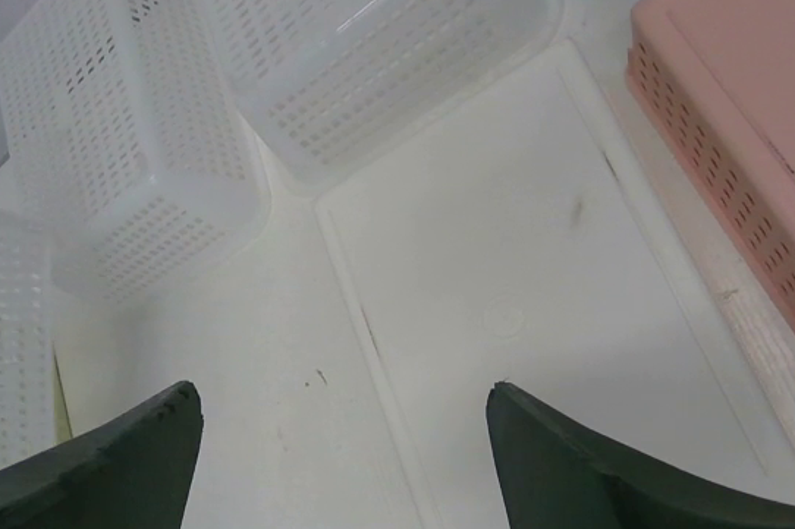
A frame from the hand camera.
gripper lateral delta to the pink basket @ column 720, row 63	18.2 cm right.
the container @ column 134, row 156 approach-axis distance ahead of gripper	32.7 cm.
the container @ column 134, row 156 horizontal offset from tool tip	17.8 cm left.
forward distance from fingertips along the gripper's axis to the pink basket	19.4 cm.
